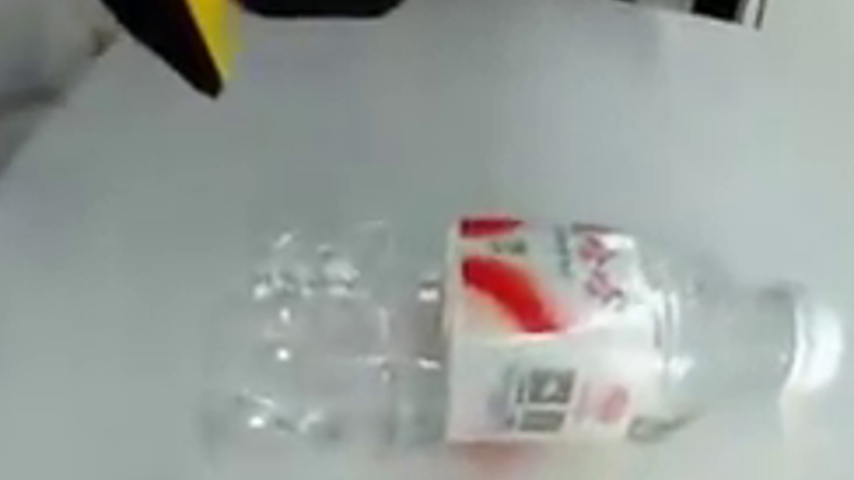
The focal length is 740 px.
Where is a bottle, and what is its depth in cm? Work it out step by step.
Pixel: (547, 331)
Opposite edges: (524, 220), (530, 437)
Size in the image = sqrt((530 - 524)^2 + (437 - 220)^2) = 217 px
Actual size: about 5.5 cm
Depth = focal length * actual size / size in the image = 740 * 5.5 / 217 = 18.8 cm
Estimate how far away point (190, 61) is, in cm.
14.9
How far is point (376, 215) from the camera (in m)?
0.266
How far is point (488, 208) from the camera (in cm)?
27.3
